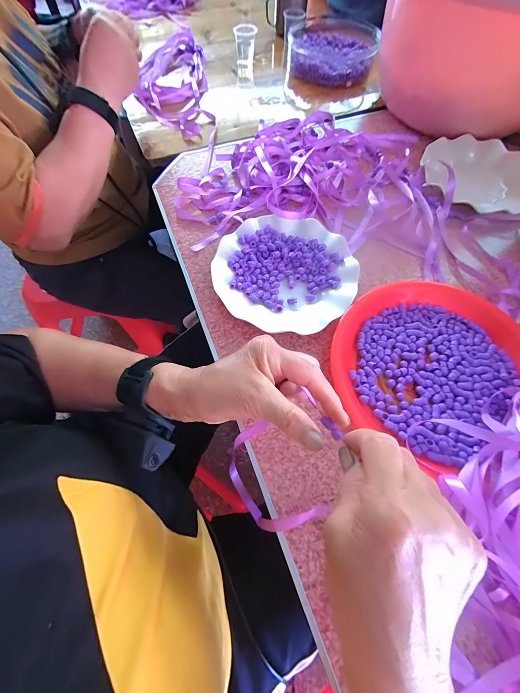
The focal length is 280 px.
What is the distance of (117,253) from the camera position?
582mm

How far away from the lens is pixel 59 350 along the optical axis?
0.938ft

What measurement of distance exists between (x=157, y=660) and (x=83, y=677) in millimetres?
45

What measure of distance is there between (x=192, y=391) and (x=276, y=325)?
0.143 metres

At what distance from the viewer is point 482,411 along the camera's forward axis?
0.302 meters

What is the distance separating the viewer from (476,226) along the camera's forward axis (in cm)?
43.2

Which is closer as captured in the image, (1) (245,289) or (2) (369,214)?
(1) (245,289)

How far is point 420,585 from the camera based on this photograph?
14.2cm

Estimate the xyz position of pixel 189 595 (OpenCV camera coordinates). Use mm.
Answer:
(-58, 203, 233)

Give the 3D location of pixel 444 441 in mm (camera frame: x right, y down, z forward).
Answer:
(186, 95, 291)

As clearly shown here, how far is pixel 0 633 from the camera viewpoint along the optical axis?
14.2 cm

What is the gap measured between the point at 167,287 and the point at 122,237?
0.444 feet

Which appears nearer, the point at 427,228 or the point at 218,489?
the point at 427,228

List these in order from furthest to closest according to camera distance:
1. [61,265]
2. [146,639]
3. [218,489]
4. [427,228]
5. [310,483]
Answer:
1. [218,489]
2. [61,265]
3. [427,228]
4. [310,483]
5. [146,639]

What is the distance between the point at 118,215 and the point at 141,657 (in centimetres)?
62.7

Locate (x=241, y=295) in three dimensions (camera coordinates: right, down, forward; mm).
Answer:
(-23, -66, 354)

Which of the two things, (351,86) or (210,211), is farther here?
(351,86)

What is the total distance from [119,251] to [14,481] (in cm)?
51.4

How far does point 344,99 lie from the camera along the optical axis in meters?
0.616

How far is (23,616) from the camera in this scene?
0.500 ft

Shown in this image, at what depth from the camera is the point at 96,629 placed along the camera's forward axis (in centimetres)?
17.3

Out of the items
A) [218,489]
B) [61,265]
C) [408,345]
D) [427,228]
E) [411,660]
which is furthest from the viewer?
[218,489]

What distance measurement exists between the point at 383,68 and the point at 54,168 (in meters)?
0.631
